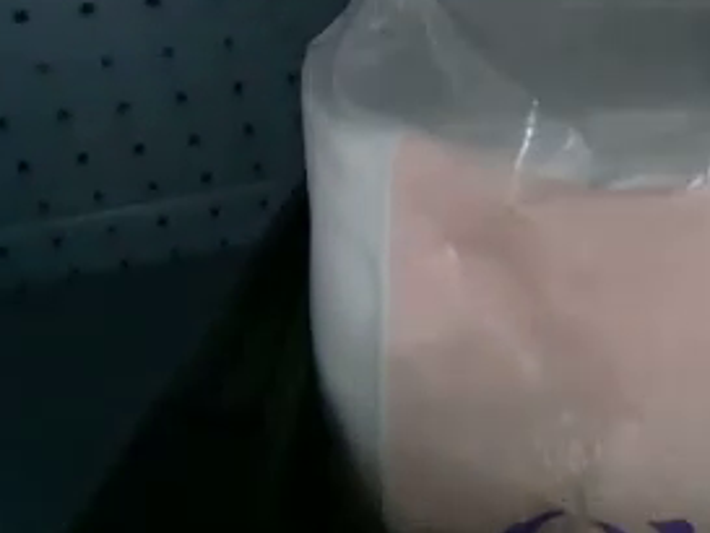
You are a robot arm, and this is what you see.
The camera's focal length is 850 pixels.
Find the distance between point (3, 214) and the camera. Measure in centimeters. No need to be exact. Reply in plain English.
Point (3, 214) sits about 46 cm away.
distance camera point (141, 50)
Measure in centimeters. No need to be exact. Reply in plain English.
41 cm or so.
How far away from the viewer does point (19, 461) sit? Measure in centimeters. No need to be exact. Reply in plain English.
Maybe 44 cm.
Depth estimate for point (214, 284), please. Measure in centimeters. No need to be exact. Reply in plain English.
I'd estimate 48 cm.
